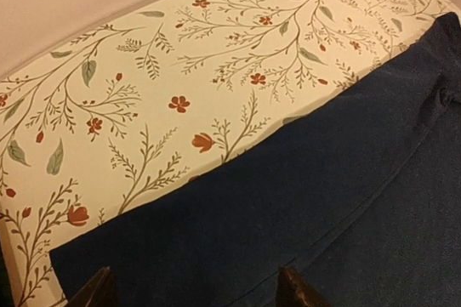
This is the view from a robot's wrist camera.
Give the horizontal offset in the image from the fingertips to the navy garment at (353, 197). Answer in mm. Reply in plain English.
From here, 116 mm right.
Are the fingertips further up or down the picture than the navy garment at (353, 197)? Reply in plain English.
In the picture, the fingertips appear further down.
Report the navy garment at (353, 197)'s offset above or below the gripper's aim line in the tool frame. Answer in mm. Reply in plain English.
Move 36 mm down.
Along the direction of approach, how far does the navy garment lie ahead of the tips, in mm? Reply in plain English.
Close to 91 mm.
